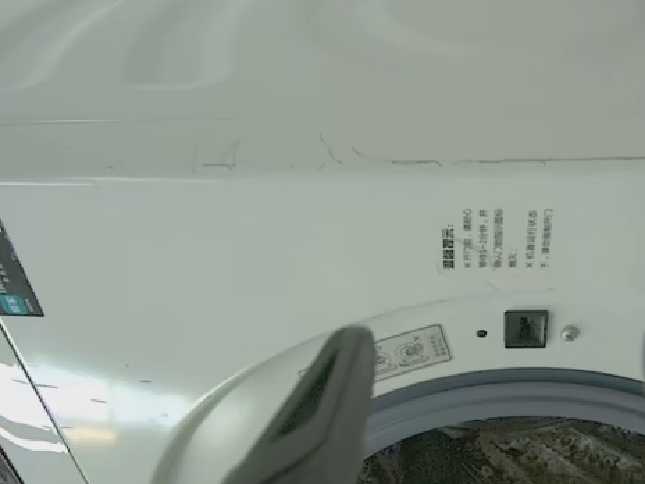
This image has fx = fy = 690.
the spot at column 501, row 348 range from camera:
0.33m
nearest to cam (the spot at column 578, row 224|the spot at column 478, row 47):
the spot at column 578, row 224
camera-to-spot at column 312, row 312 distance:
0.31m
